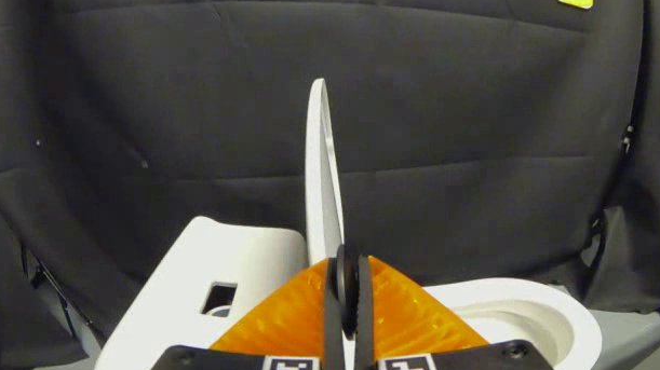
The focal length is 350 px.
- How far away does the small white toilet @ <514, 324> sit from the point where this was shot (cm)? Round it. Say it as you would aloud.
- Fifty-seven centimetres
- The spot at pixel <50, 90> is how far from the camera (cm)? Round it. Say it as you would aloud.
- Fifty-seven centimetres
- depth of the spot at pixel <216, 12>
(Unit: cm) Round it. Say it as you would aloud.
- Fifty-seven centimetres
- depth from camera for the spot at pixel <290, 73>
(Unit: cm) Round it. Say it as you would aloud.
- Sixty-four centimetres
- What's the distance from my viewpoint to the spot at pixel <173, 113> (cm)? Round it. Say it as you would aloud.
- Sixty-four centimetres
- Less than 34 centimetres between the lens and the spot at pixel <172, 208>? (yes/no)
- No
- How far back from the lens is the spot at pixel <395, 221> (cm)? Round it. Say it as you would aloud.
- Eighty-three centimetres
